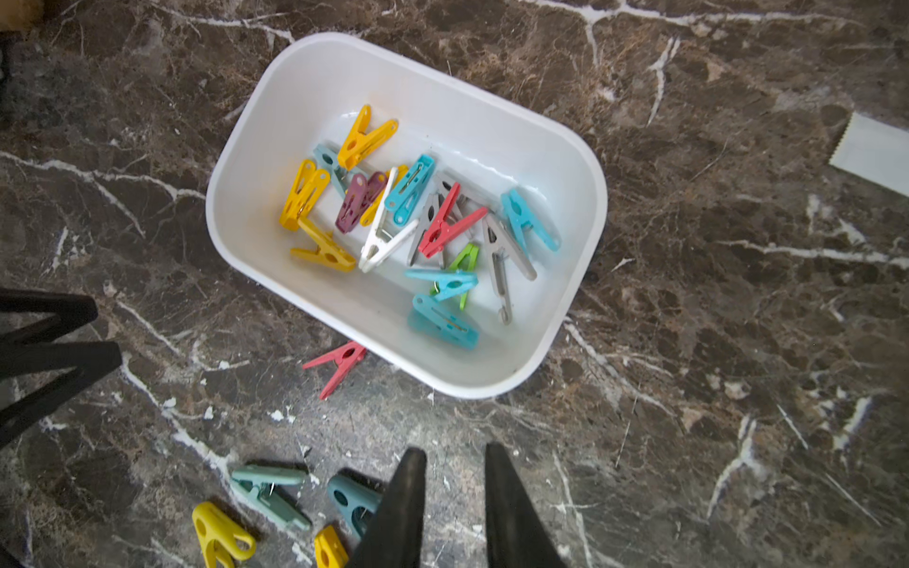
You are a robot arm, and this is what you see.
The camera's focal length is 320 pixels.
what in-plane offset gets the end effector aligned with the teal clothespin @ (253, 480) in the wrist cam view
15.4 cm left and 14.8 cm down
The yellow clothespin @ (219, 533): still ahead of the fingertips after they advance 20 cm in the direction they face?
no
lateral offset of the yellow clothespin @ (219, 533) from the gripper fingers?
18.1 cm left
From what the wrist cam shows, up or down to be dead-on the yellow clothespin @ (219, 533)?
down
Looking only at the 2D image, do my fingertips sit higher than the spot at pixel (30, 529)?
yes
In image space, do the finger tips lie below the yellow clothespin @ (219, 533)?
no
